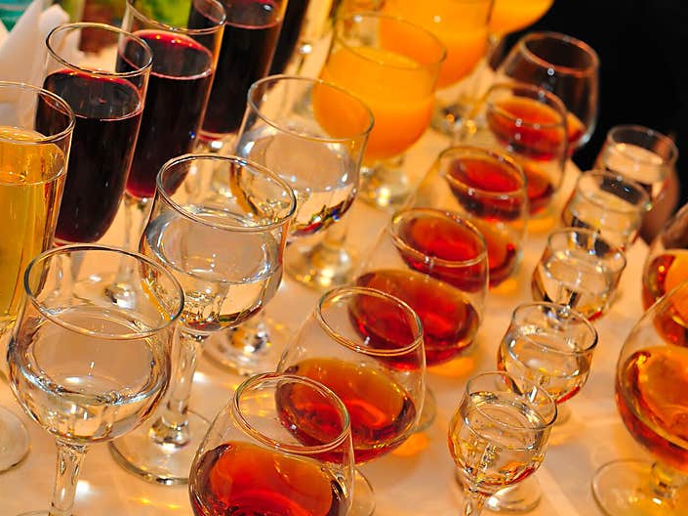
What does the glass rim near <109, 251> measure lengthwise? Tell me briefly. Answer: around 6.5 cm
Estimate depth: the glass rim near <109, 251>. Tell me briefly. Answer: Roughly 74.3 cm.
depth from camera for the wine glass with red wine near <365, 372>
Tell me briefly. Answer: It's 83.1 cm away.
